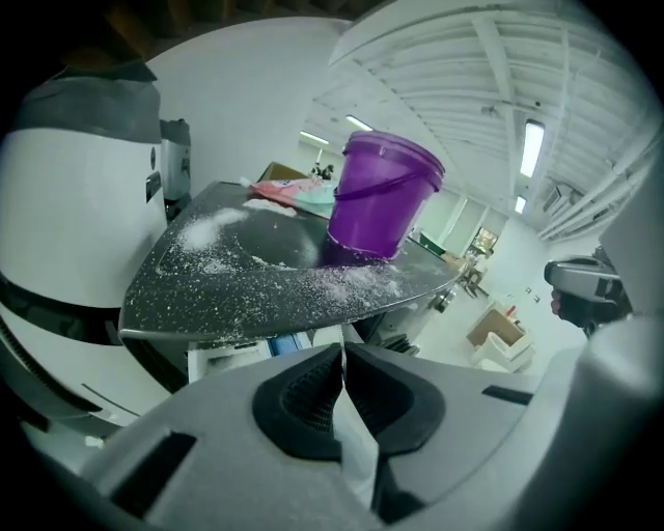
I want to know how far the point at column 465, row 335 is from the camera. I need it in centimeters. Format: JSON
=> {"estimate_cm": 197.4}
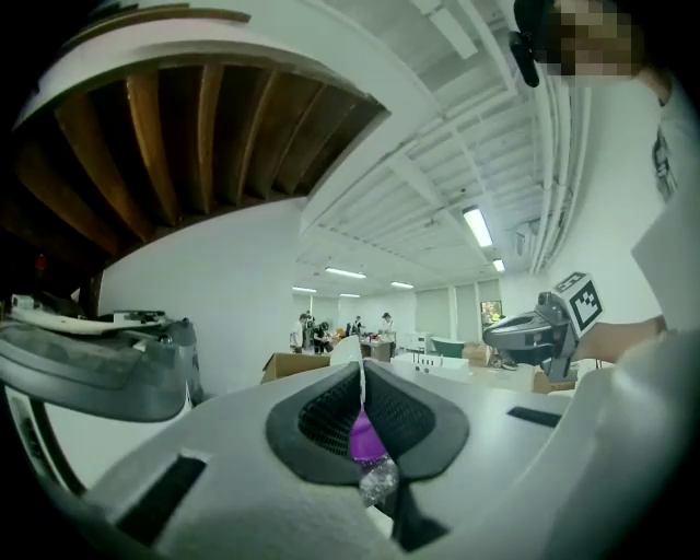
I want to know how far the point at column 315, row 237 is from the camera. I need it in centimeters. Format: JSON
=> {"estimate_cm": 277.5}
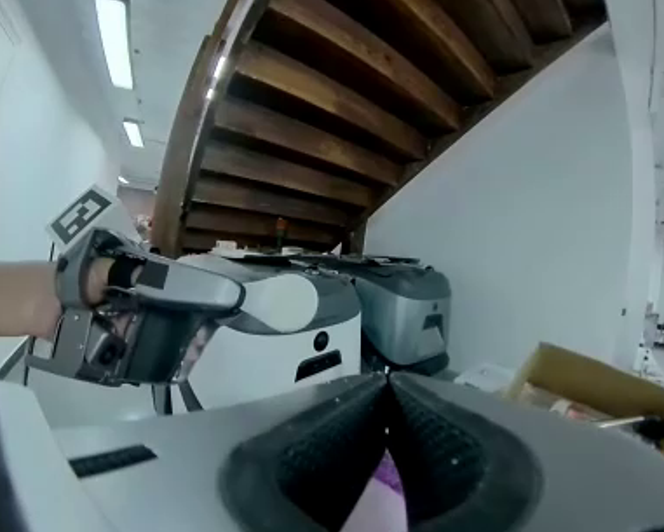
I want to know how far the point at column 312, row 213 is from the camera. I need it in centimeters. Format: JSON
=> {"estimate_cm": 190.2}
